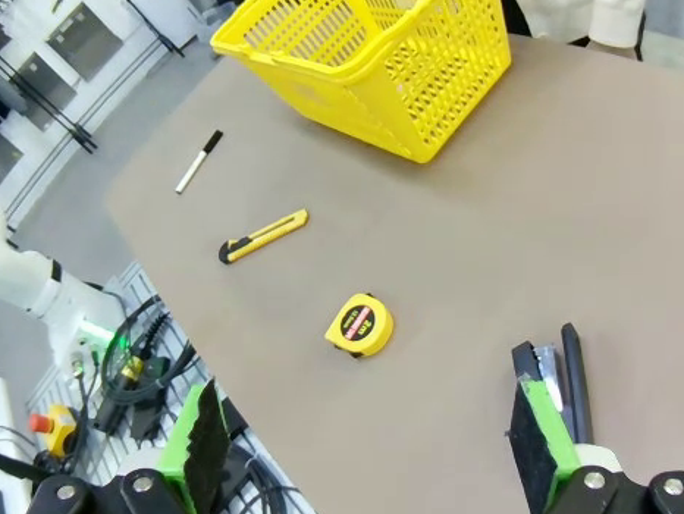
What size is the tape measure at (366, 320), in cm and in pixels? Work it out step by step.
Actual size ≈ 5.6 cm
Endpoints: (347, 350), (379, 303)
Size in pixels = √((379 - 347)² + (350 - 303)²) = 57 px
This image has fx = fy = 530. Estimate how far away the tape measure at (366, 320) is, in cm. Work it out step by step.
Depth = focal length × actual size / size in pixels = 530 × 5.6 / 57 = 52.1 cm
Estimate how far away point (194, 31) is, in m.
4.198
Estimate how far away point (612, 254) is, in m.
0.445
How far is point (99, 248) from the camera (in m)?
2.946
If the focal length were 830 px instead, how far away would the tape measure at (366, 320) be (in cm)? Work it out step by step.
Depth = focal length × actual size / size in pixels = 830 × 5.6 / 57 = 81.5 cm
